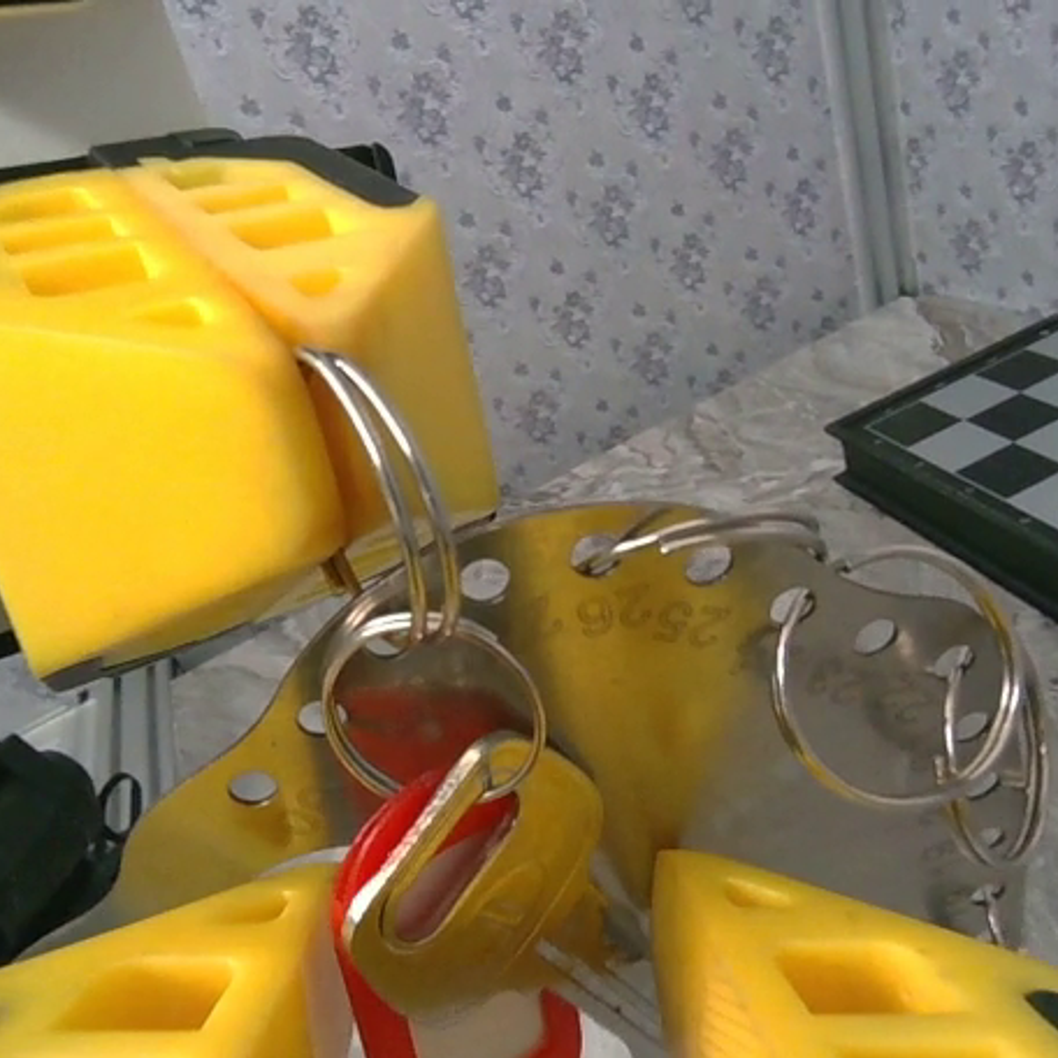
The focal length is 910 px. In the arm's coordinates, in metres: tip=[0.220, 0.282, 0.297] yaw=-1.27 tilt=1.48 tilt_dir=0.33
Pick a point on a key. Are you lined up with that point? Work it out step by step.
Key: pixel (516, 903)
Going straight down, the gripper lands at: (505, 900)
Gap right in the image ~ 0.002 m
Gap up in the image ~ -0.003 m
Image right, in the arm's axes = (cos(yaw), sin(yaw)) = (cos(-1.27), sin(-1.27)) = (0.296, -0.955)
Image up, in the arm's axes = (-sin(yaw), cos(yaw)) = (0.955, 0.296)
Move = gap right * image right + gap up * image up = 0.002 * (0.296, -0.955) + (-0.003) * (0.955, 0.296) = (-0.002, -0.003) m
Goal = tip + move = (0.220, 0.282) + (-0.002, -0.003) = (0.218, 0.279) m
Distance to move = sqrt((-0.002)**2 + (-0.003)**2) = 0.004 m
Lined up (within 0.02 m)? 0.004 < 0.02, so yes
